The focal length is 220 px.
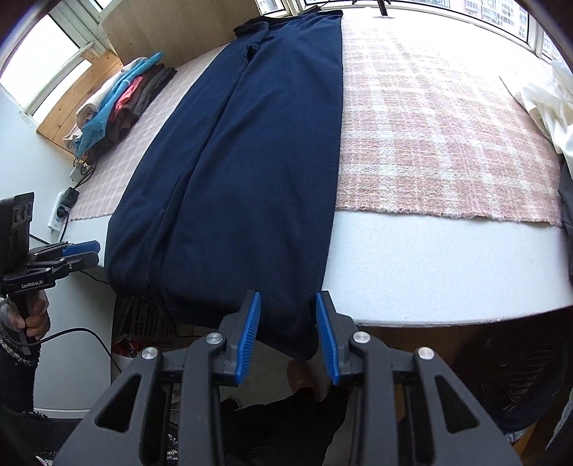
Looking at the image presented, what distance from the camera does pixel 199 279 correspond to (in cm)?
14.6

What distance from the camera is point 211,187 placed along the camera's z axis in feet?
0.558

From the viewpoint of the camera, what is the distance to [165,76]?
16.89 inches

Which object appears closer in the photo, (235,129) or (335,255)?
(335,255)

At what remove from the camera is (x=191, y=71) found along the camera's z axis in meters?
0.410

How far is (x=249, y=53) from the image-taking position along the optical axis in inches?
10.50

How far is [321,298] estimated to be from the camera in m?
0.114

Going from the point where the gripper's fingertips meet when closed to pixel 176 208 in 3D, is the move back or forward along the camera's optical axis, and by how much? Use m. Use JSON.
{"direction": "forward", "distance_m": 0.044}

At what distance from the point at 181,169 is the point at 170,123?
121 millimetres

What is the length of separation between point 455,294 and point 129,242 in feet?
0.895

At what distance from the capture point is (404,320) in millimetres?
111

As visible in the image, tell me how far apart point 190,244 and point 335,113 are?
0.545 feet

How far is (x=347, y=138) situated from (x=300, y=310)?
14.0 cm

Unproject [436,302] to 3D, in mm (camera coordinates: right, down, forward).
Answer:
(91, 38, 108)

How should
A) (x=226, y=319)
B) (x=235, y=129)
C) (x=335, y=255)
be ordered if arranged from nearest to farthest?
(x=226, y=319) < (x=335, y=255) < (x=235, y=129)

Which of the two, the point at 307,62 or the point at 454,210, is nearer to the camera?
the point at 454,210

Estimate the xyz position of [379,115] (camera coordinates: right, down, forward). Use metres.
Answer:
(0.085, -0.113, 0.165)

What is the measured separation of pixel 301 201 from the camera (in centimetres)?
14.9

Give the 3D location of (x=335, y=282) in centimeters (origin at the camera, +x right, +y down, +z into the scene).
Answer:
(3.1, 2.7, 13.4)

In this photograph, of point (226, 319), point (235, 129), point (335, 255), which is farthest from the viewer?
point (235, 129)

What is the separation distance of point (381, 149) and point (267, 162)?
9.2cm

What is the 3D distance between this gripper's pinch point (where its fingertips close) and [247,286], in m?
0.028

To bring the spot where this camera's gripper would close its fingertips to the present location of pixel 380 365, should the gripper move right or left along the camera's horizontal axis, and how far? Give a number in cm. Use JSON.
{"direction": "right", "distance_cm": 3.2}

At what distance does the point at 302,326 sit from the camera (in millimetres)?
128

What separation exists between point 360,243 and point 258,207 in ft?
0.244

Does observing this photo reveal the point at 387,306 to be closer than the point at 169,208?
Yes

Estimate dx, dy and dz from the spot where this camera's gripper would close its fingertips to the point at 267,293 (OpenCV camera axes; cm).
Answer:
(-1.2, -0.3, 0.5)
